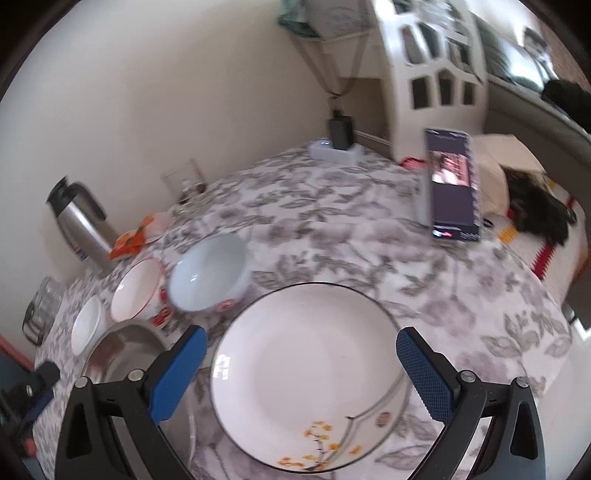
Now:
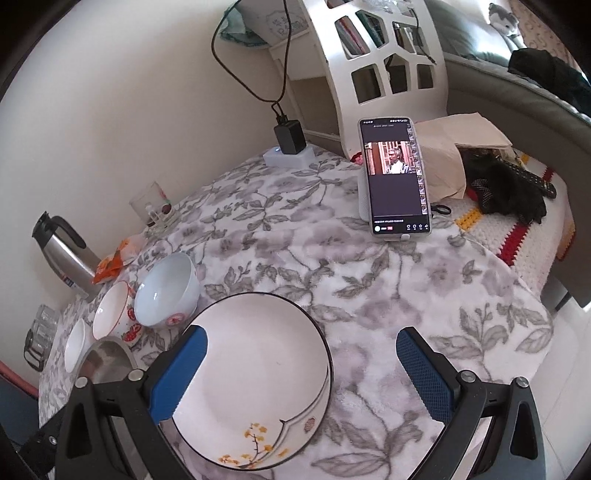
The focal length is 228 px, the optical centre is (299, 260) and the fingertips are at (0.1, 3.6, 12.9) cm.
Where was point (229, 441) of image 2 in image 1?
[285, 441]
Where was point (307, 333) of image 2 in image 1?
[380, 326]
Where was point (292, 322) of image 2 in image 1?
[363, 315]
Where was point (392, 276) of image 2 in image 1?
[449, 278]
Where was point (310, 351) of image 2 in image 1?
[382, 345]
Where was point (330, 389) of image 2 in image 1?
[407, 383]
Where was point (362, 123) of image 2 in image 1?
[427, 132]
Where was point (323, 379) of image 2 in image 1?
[396, 373]
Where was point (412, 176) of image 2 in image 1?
[467, 188]
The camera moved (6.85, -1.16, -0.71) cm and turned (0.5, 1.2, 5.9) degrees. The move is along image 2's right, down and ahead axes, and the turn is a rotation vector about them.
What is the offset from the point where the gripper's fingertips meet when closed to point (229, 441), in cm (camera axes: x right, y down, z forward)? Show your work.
In image 1: (285, 441)
Lens distortion: too large to triangulate
Depth by eye ~ 15.8 cm
Right of the camera ~ -6.7 cm
Down from the camera ~ 17.2 cm
Offset = (right, down, depth) - fingertips = (-6.7, 17.2, 15.8) - (0.1, 3.6, 12.9) = (-6.8, 13.6, 2.9) cm
Between the fingers? no
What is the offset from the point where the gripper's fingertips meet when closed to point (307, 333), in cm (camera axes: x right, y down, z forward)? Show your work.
In image 1: (380, 326)
Lens distortion: too large to triangulate
Depth by eye ~ 19.8 cm
Right of the camera ~ 0.8 cm
Down from the camera ~ 6.6 cm
Offset = (right, down, depth) - fingertips = (0.8, 6.6, 19.8) - (0.1, 3.6, 12.9) = (0.7, 3.0, 6.9) cm
Between the fingers? no
